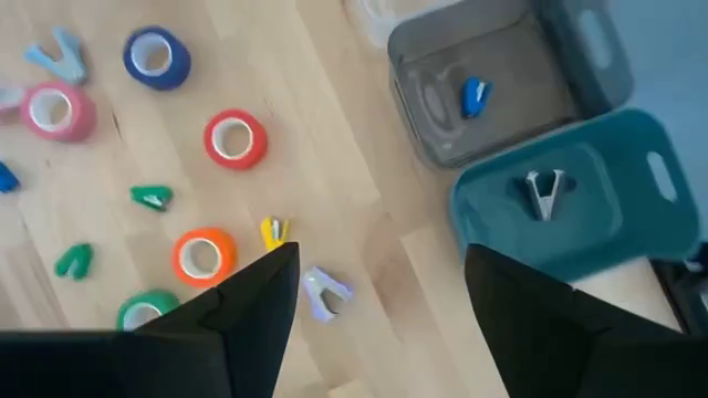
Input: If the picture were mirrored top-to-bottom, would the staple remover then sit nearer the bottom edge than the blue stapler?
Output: no
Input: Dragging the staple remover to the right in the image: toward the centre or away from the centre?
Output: away from the centre
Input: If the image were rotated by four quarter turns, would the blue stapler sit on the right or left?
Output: right
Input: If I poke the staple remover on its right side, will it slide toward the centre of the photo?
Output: yes
